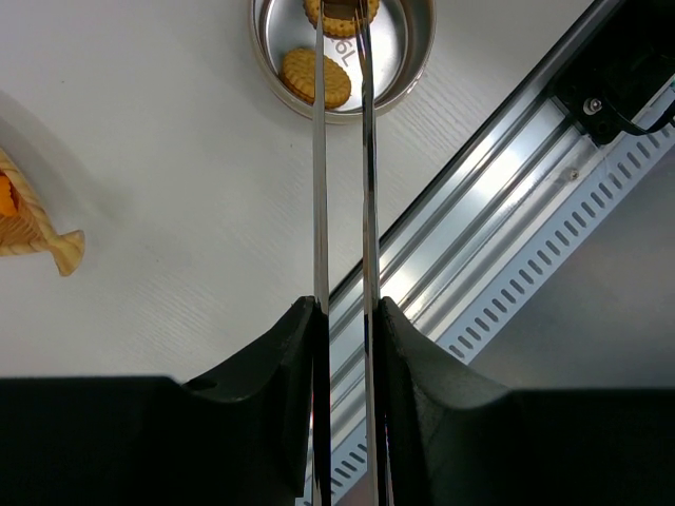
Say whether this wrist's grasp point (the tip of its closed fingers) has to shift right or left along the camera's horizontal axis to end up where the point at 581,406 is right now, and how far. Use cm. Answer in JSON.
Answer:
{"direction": "right", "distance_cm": 1.8}

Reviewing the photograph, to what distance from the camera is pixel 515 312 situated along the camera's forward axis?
1.191ft

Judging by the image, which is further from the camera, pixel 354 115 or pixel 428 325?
pixel 428 325

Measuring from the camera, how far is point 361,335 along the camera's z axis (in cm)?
34.9

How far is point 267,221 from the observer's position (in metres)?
0.317

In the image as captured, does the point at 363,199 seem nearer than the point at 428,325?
Yes

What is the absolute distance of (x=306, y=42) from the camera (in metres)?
0.277

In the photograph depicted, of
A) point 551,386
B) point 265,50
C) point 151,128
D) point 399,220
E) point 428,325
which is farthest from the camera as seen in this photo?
point 428,325

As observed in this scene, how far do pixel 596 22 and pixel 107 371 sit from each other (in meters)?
0.471

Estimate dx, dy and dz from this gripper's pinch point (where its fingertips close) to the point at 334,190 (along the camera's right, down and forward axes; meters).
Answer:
(-0.007, -0.068, 0.168)

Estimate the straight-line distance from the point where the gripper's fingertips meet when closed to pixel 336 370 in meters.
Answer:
0.219

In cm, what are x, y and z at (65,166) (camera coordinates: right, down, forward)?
(-19.6, -6.2, 28.9)

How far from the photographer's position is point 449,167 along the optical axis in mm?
328

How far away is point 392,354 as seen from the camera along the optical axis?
9.3cm

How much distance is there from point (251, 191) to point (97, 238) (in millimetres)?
119

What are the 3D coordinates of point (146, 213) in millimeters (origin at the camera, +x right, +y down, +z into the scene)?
(-146, -30, 303)

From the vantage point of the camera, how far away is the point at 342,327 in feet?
1.131

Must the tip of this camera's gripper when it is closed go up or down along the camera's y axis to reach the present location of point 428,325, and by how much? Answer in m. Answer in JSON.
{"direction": "down", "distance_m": 0.042}

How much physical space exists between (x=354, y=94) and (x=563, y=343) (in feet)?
0.953

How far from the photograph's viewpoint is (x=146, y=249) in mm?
309

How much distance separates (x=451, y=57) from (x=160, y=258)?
26.7 centimetres

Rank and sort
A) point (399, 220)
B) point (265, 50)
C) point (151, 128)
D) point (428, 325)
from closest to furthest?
point (265, 50) < point (151, 128) < point (399, 220) < point (428, 325)

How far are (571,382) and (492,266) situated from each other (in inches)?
5.90

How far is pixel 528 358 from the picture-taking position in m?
0.378

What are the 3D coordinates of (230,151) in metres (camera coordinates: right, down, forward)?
(-0.082, -0.075, 0.301)

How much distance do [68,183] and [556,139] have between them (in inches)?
14.73
